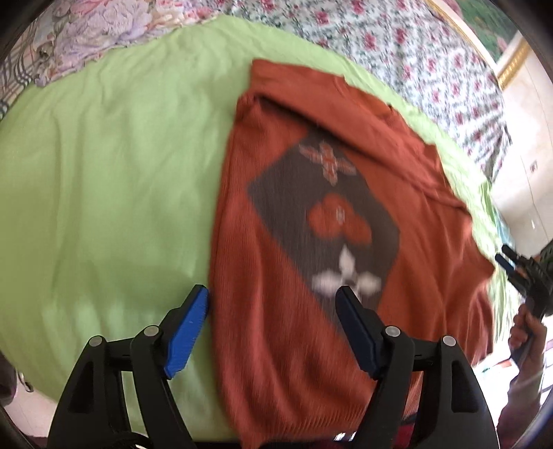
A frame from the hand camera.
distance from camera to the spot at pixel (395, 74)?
I'd say 40.3 cm.
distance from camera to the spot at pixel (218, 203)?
I'd say 14.2 cm.
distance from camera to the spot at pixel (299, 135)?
I'd say 20.3 cm.
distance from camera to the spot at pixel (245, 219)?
I'd say 14.1 cm.
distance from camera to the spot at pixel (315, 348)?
I'd say 11.8 cm.
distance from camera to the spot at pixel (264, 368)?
I'd say 10.4 cm.
